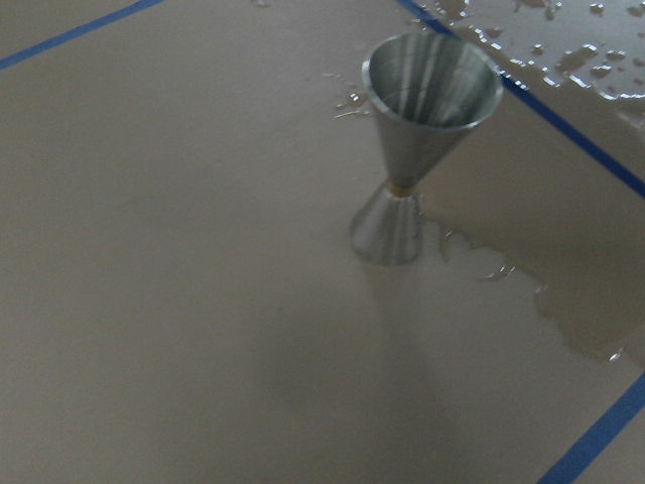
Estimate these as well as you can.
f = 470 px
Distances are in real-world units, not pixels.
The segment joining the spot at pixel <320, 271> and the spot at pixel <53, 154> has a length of 7.3 inches.
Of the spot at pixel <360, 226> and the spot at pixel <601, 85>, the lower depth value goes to the spot at pixel <360, 226>.
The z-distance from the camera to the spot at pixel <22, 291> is 10.0 inches.
